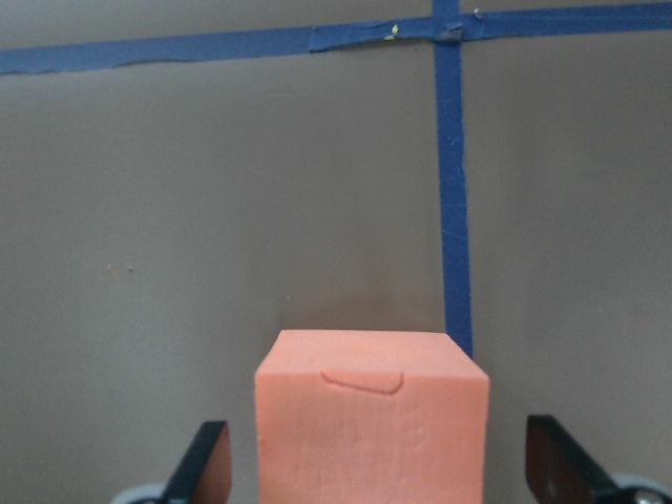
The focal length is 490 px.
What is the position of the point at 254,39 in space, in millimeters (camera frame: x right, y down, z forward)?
(-30, -78, 178)

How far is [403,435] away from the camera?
0.12 meters

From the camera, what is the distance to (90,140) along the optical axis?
18.1 centimetres

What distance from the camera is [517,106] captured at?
0.585ft

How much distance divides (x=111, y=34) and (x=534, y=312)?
187mm

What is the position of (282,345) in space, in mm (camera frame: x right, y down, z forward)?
(-17, 29, 155)

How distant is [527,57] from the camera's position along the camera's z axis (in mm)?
177

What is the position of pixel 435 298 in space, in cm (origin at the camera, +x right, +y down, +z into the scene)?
(3.6, 1.7, 18.2)

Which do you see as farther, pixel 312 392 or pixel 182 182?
pixel 182 182

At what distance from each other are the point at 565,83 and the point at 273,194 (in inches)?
4.50

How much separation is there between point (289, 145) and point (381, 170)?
0.04 meters

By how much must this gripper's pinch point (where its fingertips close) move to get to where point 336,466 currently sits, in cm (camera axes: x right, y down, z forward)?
(-1.2, -0.3, -3.6)

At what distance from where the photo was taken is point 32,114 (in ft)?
0.59

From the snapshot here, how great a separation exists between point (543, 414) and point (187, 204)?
0.508ft

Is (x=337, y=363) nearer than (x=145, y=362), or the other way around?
(x=337, y=363)

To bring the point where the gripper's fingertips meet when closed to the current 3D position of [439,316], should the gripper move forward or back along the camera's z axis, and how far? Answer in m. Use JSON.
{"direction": "forward", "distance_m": 0.022}

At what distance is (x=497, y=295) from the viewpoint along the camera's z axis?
18.2cm

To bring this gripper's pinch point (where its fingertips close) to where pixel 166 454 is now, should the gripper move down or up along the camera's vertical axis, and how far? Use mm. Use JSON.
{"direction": "down", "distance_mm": 19}

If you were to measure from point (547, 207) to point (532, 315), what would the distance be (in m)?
0.04

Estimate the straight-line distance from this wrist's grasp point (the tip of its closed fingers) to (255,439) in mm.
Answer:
51

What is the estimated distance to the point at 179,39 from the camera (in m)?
0.18

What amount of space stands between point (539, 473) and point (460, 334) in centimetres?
5.7

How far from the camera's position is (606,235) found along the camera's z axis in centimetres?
18.0

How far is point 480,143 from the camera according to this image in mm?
179

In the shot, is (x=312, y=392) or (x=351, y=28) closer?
(x=312, y=392)
